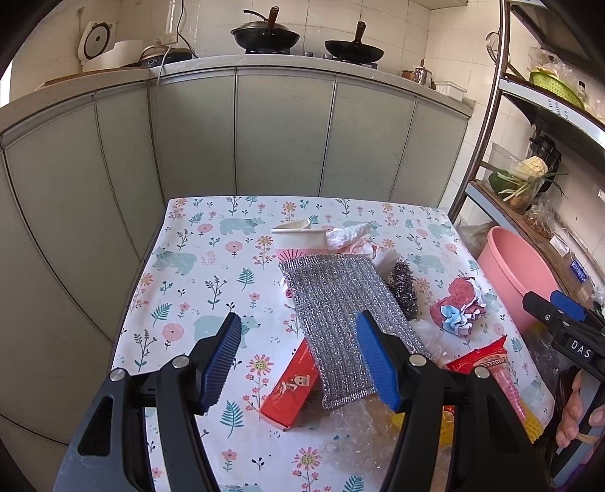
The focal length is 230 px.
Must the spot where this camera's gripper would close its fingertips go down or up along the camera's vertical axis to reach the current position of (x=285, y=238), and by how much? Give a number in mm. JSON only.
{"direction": "up", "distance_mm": 52}

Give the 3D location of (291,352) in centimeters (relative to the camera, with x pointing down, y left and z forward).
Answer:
(8.7, 0.8, 20.1)

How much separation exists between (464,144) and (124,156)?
157.0 cm

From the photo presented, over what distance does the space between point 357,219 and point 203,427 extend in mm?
344

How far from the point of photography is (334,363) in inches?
5.92

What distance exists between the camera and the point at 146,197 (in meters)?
0.794

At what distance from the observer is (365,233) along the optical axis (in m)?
0.242

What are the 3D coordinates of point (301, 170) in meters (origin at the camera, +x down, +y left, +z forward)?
(-0.394, -0.003, 1.004)

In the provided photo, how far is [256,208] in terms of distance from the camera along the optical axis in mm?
350

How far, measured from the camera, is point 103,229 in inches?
20.01

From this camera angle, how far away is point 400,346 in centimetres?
8.5

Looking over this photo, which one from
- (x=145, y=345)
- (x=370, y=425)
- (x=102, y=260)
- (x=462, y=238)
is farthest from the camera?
(x=462, y=238)

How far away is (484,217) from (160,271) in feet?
4.155

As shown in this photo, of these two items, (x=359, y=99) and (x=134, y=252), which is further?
(x=359, y=99)

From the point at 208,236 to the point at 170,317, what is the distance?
0.131m

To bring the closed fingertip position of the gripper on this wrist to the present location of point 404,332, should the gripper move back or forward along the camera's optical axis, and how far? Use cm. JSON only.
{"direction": "forward", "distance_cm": 2.8}

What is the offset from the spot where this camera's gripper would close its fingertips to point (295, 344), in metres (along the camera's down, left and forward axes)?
(0.046, 0.005, 0.077)

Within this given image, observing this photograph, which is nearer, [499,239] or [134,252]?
[499,239]

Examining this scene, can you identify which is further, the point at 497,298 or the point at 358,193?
the point at 358,193

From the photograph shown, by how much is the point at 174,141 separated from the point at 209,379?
3.407ft

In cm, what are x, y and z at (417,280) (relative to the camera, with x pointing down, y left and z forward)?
(3.1, -15.6, 28.5)

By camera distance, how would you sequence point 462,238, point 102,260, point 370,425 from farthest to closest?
point 462,238
point 102,260
point 370,425

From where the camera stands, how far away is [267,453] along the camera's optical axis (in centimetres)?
13.0

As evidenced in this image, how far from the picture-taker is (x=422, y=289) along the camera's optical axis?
0.900 feet

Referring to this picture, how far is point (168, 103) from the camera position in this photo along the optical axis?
67.6cm

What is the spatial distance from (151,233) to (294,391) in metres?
0.992

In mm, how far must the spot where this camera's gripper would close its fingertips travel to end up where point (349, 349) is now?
56
